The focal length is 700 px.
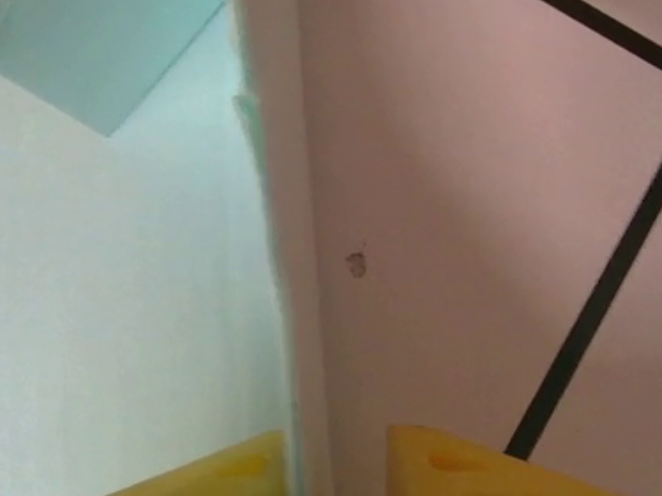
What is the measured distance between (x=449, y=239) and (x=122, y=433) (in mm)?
60

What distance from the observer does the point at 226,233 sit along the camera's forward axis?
0.113m

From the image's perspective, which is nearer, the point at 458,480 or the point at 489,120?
the point at 458,480

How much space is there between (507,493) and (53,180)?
0.083 metres

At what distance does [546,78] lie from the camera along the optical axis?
0.390 ft

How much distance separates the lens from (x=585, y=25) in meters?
0.120

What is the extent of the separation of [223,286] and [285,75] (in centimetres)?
3.6

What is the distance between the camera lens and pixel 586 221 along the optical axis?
11.7 centimetres

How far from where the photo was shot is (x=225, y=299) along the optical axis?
112 millimetres

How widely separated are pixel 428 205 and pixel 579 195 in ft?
0.085

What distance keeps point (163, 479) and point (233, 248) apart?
43mm

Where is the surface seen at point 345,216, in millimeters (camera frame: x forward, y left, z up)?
(116, -2, 5)

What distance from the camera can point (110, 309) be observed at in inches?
4.38

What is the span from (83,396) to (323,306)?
40 millimetres

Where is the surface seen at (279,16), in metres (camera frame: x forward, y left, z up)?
(0.112, 0.008, 0.038)

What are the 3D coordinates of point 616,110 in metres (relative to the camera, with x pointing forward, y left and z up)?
(0.119, -0.049, 0.024)

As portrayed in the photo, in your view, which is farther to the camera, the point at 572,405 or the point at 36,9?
the point at 572,405

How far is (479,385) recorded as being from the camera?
11.4 centimetres

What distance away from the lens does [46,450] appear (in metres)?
0.110

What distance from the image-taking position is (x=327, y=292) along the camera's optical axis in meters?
0.114

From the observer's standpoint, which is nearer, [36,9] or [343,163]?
[36,9]
